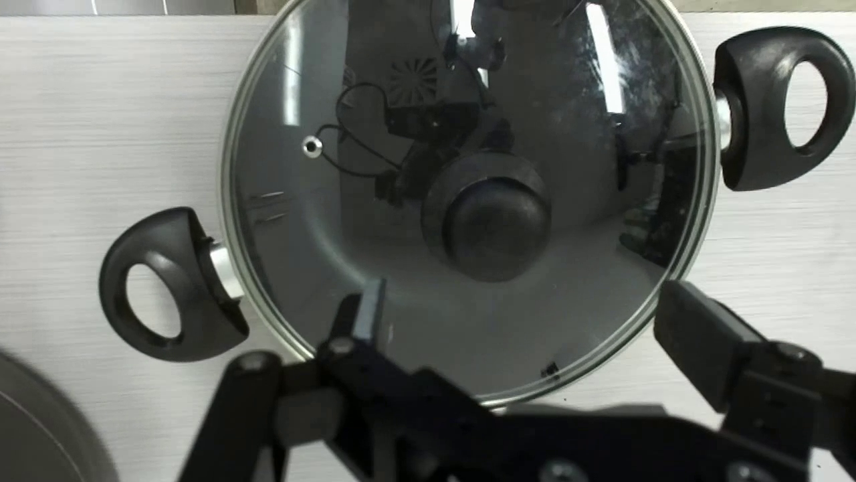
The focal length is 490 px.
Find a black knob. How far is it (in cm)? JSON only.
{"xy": [497, 213], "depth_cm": 20.2}
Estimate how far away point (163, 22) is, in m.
0.313
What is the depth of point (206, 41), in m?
0.318
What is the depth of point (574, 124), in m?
0.246
